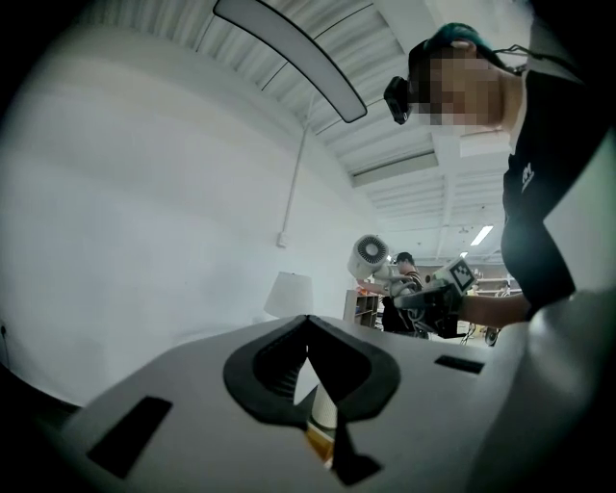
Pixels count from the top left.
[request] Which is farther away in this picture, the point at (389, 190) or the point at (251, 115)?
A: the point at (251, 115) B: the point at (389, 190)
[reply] B: the point at (389, 190)
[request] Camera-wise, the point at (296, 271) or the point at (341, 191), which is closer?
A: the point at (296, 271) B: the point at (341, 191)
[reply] A: the point at (296, 271)
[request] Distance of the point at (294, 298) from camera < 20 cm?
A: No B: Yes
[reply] A: No
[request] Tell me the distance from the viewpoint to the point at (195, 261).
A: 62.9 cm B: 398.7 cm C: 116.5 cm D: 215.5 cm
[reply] A: 62.9 cm
